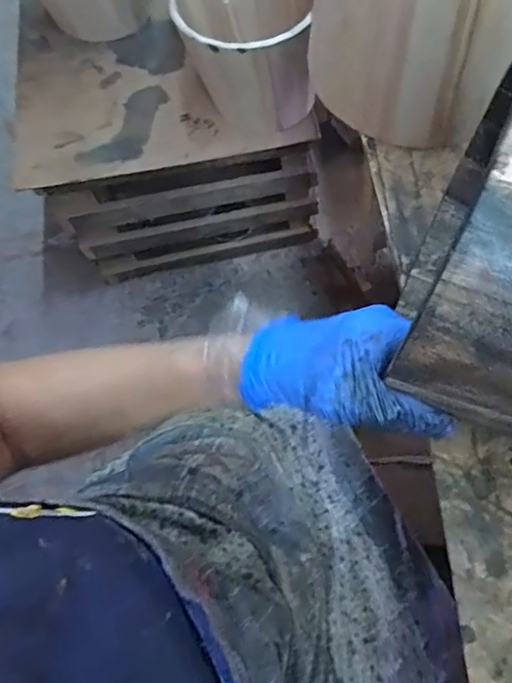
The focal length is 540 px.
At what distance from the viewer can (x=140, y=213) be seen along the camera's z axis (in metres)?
1.089

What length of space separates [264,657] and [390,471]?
2.272 ft

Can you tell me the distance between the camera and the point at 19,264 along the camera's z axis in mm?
1333

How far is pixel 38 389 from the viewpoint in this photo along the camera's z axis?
0.356 metres

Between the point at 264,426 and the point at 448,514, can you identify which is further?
the point at 264,426

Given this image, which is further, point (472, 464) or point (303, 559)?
point (303, 559)

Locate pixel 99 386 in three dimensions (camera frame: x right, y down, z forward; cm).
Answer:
(-8.2, 1.9, 34.4)

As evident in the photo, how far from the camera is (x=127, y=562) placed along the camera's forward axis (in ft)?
0.913

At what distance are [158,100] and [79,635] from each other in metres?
0.905

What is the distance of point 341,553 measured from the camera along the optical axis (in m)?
0.653

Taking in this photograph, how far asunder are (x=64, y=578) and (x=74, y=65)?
1.007 metres

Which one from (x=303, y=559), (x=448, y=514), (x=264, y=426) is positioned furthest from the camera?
(x=264, y=426)

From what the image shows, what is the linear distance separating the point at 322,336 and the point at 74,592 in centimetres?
14.4

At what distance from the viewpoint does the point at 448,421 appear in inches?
10.35

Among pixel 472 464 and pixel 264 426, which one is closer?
pixel 472 464

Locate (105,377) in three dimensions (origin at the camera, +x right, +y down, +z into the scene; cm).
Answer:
(-7.9, 1.4, 34.4)

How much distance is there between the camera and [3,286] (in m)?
1.330

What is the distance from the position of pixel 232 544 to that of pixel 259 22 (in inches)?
31.06

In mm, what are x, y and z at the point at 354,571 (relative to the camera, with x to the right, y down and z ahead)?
(122, 243, 633)

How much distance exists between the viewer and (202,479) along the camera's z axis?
1.832 ft

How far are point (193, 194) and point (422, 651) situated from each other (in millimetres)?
821

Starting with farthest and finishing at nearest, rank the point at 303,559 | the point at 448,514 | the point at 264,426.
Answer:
the point at 264,426 > the point at 303,559 > the point at 448,514

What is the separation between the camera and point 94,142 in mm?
949
